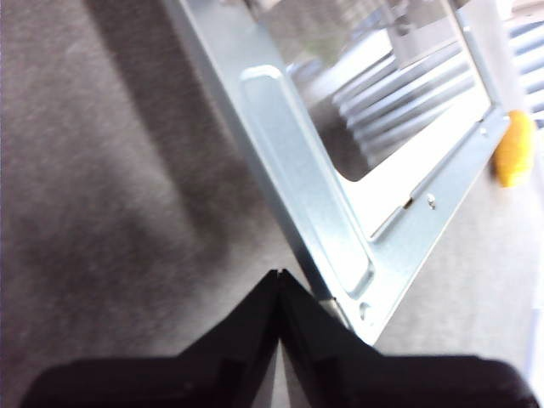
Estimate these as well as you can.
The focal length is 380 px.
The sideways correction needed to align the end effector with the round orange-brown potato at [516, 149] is 27.3 centimeters right.
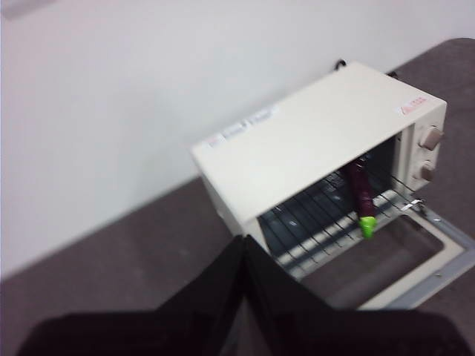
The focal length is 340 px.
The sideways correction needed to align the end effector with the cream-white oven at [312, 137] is 10.7 centimeters right.
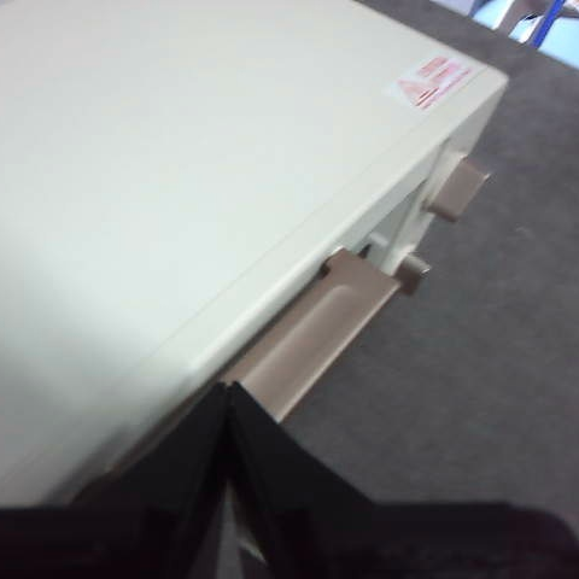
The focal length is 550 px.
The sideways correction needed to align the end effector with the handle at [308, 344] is 2.8 centimeters right.
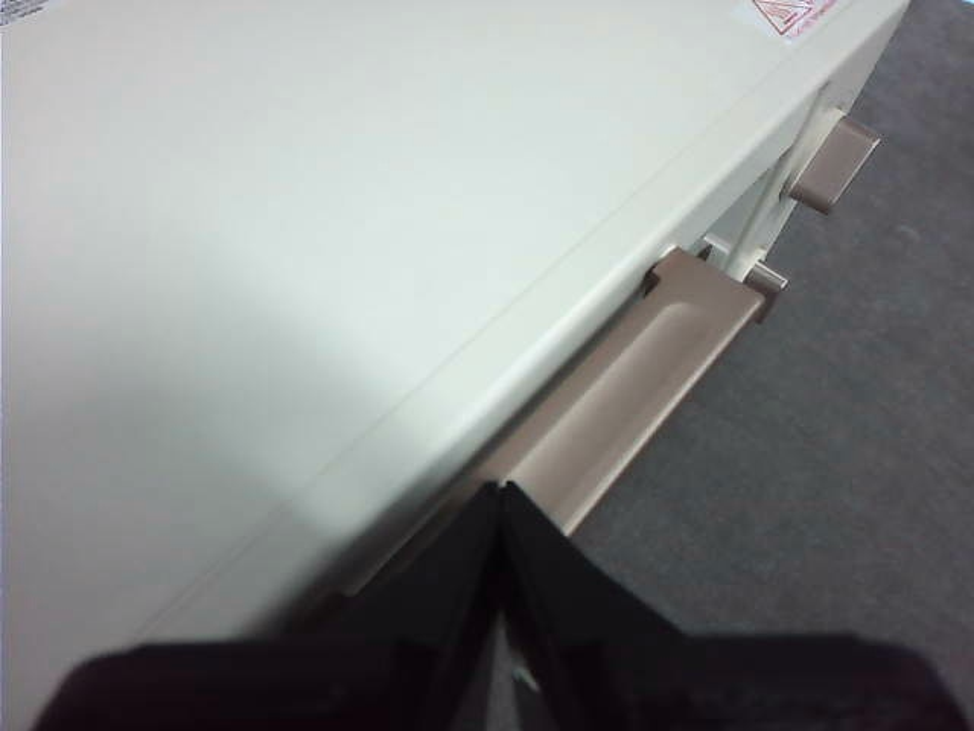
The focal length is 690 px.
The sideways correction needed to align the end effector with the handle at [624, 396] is 2.7 centimeters right.
